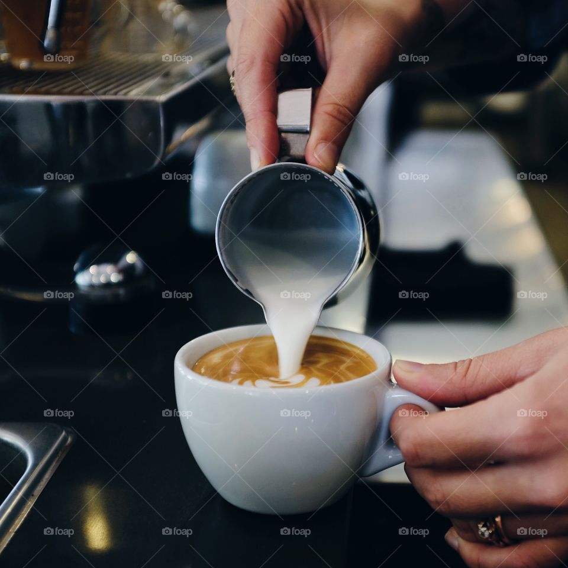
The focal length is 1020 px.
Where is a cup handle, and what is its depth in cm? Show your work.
Pixel: (382, 435)
Opposite edges: (368, 475), (408, 391)
Size in the image = √((408 − 368)² + (475 − 391)²) = 93 px
Physical size ≈ 4.2 cm
Distance = focal length × physical size ÷ size in the image = 1020 × 4.2 ÷ 93 = 46.1 cm
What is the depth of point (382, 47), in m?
0.57
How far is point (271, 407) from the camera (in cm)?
42.2
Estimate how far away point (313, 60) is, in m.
0.60
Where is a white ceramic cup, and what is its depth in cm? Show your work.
Pixel: (287, 429)
Opposite edges: (183, 426), (436, 410)
Size in the image = √((436 − 183)² + (426 − 410)²) = 254 px
Physical size ≈ 10.9 cm
Distance = focal length × physical size ÷ size in the image = 1020 × 10.9 ÷ 254 = 43.8 cm
